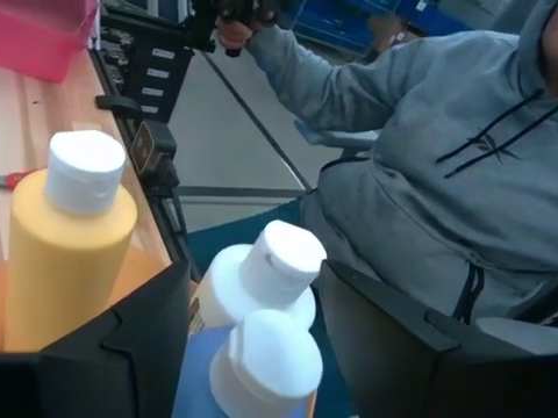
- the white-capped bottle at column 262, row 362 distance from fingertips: 0.023 meters
